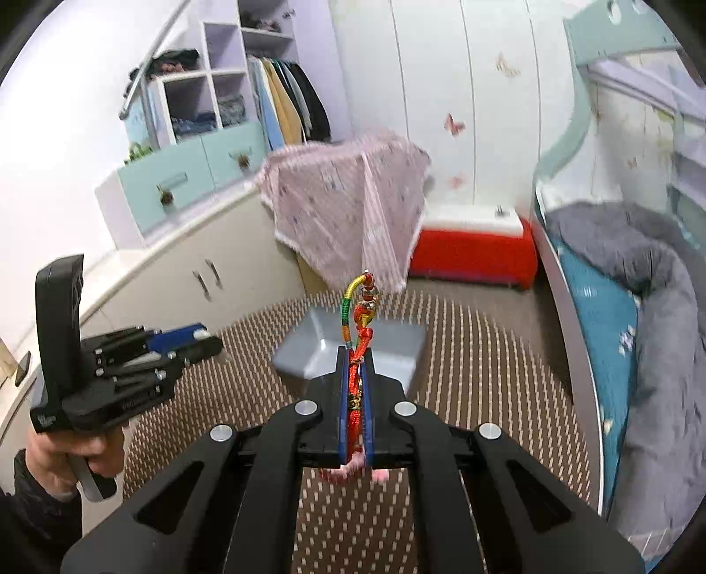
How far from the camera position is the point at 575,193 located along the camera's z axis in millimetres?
1097

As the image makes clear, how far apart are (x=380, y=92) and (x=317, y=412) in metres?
1.68

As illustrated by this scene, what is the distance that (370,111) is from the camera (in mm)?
1369

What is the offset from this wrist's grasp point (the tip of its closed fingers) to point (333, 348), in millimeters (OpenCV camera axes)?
(-25, 43, 223)

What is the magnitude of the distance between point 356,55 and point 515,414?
1758mm

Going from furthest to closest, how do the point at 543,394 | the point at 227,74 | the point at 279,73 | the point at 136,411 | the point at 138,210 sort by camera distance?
the point at 279,73
the point at 227,74
the point at 138,210
the point at 543,394
the point at 136,411

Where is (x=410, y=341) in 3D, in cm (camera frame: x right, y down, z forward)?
(6.4, 5.9, 29.3)

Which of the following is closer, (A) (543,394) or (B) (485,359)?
(A) (543,394)

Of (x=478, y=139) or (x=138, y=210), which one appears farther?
(x=478, y=139)

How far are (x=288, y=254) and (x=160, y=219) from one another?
0.65m

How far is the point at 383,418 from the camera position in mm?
76

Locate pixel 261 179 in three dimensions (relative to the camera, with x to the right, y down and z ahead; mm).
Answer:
(-376, -450, 1025)

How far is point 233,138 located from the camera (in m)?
0.95

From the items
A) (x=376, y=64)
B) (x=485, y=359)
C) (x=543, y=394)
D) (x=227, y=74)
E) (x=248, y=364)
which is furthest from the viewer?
(x=376, y=64)

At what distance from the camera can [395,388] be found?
9.1 centimetres

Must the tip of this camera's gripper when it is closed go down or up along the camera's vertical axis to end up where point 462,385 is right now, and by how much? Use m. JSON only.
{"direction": "down", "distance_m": 0.073}

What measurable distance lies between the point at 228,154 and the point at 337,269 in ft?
2.26

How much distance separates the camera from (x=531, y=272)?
4.077 ft

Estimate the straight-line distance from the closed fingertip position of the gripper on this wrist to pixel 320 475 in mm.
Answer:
174

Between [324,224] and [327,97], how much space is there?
34.54 inches

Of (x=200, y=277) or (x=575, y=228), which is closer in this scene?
(x=200, y=277)

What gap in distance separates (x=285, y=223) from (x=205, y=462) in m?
1.18

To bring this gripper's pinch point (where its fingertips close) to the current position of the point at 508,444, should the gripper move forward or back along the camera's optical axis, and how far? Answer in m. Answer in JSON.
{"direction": "back", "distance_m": 0.072}

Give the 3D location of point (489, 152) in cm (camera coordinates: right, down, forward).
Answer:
(78.0, -77.1, 126.6)

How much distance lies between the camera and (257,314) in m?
0.44

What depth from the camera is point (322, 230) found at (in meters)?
1.11

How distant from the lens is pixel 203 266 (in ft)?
2.75
